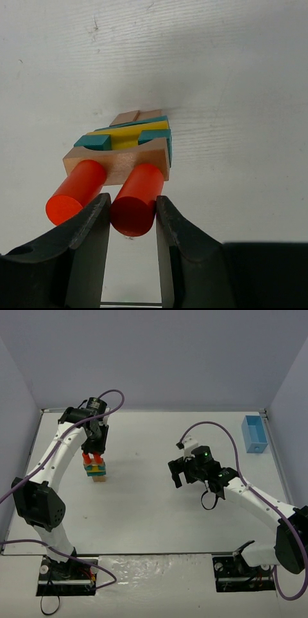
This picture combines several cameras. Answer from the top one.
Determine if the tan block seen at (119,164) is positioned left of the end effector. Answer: yes
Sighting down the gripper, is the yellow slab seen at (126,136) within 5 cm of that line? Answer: yes
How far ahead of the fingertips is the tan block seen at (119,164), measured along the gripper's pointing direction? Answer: Approx. 4.0 cm.
